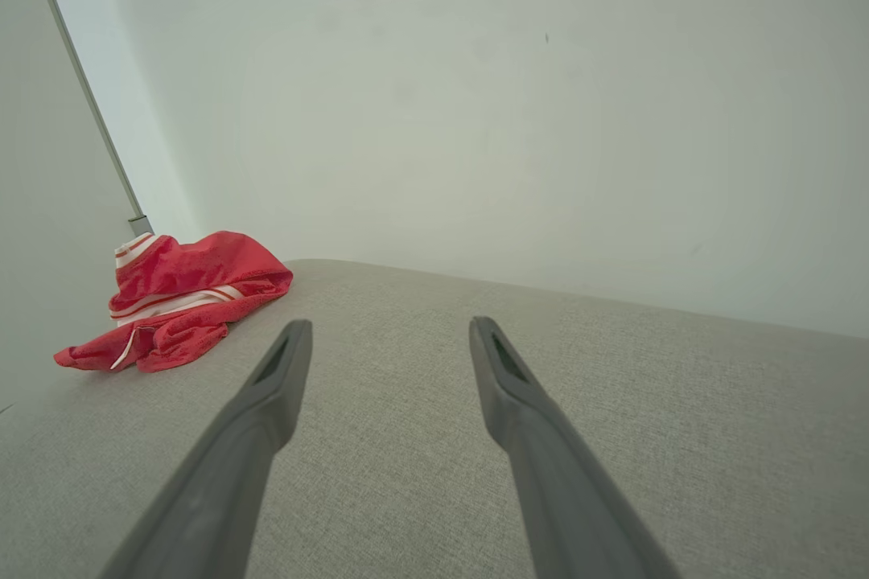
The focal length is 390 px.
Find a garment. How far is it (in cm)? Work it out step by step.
Pixel: (187, 282)
Edge pixels: (72, 367), (249, 236)
Span in the image = √((249 − 72)² + (367 − 236)²) = 220 px
True span ≈ 22.0 cm
Distance from the camera = focal length × true span / span in the image = 390 × 22.0 / 220 = 39.0 cm
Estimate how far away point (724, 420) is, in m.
0.22
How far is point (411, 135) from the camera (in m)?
0.61
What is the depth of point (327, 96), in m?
0.67
